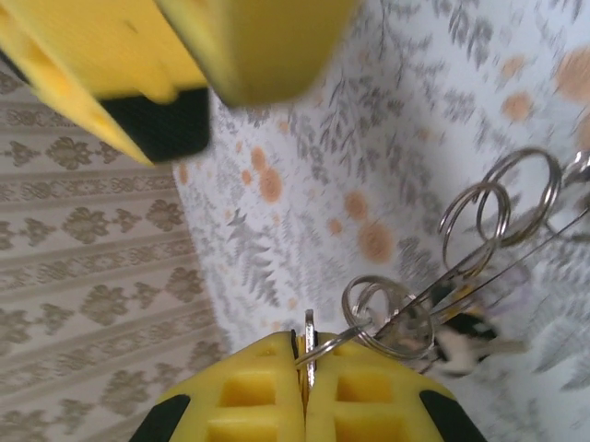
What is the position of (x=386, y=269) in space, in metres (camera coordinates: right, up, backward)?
(0.084, -0.045, -0.341)

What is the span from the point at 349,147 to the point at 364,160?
2.2cm

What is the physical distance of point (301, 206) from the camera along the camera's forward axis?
42.2 cm

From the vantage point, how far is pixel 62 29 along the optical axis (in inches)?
2.48

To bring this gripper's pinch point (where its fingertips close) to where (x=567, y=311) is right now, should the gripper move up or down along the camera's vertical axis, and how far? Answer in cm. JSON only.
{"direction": "down", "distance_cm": 2.5}

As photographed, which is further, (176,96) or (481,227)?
(481,227)

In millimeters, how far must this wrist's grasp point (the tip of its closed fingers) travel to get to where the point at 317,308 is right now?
338

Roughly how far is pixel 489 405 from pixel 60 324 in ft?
1.883

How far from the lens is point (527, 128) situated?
0.238m

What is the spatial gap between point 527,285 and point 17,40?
0.964ft

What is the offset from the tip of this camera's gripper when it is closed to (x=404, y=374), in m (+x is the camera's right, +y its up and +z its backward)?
(0.019, 0.005, 0.024)

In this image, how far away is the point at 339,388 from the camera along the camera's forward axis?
66mm

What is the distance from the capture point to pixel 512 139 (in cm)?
24.6

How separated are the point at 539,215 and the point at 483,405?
0.160m

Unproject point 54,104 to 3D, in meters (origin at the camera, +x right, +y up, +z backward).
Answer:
(-0.052, 0.025, -0.076)

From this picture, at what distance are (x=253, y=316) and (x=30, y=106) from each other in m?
0.548

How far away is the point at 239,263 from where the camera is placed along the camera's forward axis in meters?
0.549

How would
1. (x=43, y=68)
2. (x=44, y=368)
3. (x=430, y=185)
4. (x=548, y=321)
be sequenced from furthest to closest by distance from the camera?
(x=44, y=368) → (x=430, y=185) → (x=548, y=321) → (x=43, y=68)

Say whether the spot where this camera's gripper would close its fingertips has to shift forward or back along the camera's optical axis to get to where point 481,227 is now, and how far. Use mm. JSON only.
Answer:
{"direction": "forward", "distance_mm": 176}

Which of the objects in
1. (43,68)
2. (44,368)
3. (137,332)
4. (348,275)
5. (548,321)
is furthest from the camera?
(137,332)

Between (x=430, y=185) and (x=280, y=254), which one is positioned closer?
(x=430, y=185)

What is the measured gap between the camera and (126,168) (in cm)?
69.3

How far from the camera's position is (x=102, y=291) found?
0.588m

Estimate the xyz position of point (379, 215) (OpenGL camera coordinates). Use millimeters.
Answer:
(77, 6, -340)

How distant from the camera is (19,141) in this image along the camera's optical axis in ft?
1.982

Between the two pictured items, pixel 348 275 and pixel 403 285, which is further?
pixel 348 275

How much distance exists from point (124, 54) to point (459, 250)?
0.905 feet
